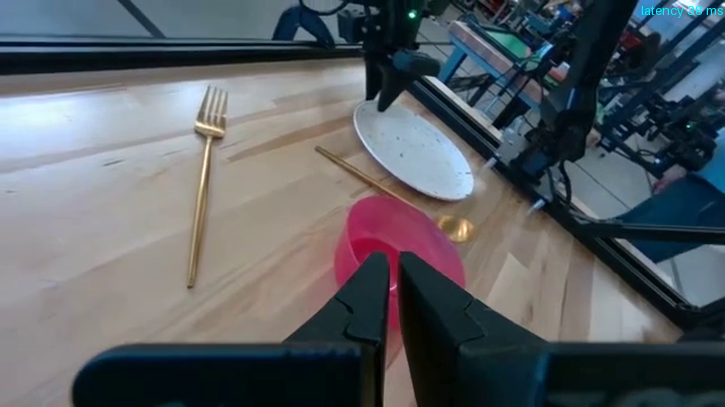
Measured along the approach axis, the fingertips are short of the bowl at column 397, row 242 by 0.24 m.
